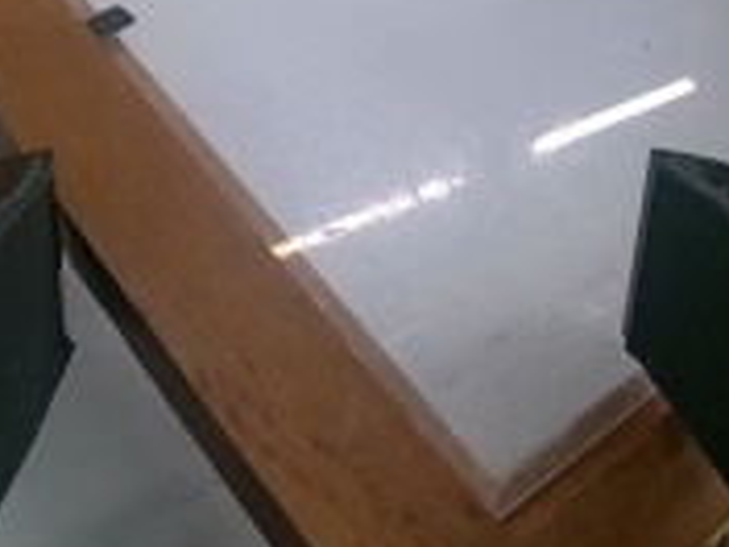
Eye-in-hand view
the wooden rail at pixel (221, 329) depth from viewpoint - 9.4 centimetres
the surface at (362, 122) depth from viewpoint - 15.7 centimetres
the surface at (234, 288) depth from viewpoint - 9.8 centimetres
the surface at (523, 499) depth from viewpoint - 8.4 centimetres
